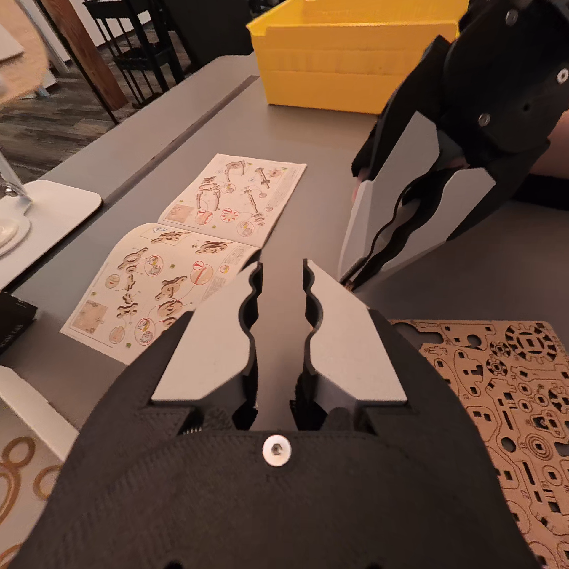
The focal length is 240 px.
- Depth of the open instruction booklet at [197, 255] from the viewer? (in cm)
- 23.3 centimetres
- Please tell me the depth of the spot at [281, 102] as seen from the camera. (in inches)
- 16.7 inches
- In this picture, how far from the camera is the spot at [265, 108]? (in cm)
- 43.3 centimetres
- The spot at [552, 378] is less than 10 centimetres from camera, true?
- no
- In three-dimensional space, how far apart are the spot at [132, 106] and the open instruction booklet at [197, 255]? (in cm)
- 303.3 centimetres
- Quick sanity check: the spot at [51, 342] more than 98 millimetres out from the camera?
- yes
